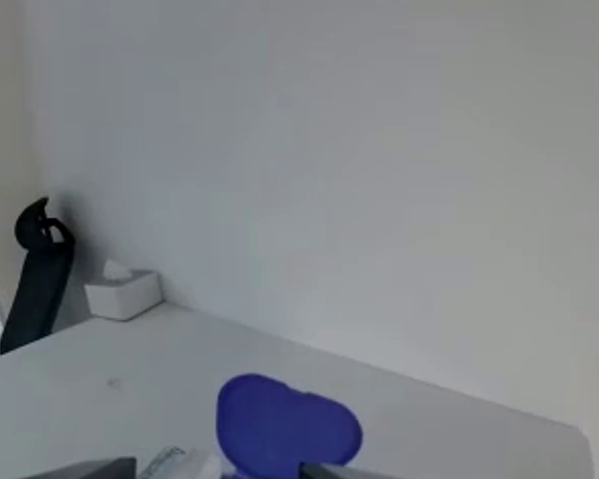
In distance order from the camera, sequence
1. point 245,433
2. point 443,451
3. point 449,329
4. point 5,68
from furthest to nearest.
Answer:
point 5,68, point 449,329, point 443,451, point 245,433

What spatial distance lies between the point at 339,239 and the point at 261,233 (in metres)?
0.117

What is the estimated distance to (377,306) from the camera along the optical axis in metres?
0.374

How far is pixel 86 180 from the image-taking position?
685 mm

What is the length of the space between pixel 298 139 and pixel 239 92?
11.5 centimetres

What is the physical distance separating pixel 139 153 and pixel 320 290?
1.433 feet

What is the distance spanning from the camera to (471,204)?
0.992ft

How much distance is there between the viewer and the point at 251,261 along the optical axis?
0.463 meters

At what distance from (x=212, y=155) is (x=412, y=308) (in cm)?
34.7

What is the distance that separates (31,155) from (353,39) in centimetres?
120.1

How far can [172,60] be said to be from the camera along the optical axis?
0.464 metres

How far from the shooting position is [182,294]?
1.861 ft

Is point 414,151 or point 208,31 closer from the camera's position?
point 414,151

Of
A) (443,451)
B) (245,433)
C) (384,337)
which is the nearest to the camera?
(245,433)

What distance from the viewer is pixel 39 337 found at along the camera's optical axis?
0.582 m

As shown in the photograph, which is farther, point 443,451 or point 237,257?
point 237,257

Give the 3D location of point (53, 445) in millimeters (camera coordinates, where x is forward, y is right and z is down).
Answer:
(192, -235, 196)

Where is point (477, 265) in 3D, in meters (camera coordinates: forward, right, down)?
(0.307, 0.180, 0.020)

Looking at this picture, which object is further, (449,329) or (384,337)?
(384,337)

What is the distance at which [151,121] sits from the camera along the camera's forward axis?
0.521 metres

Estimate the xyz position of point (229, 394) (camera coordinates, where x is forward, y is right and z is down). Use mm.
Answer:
(204, -49, 114)

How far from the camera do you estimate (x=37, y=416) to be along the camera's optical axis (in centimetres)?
22.4

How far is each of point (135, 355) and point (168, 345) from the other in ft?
0.177
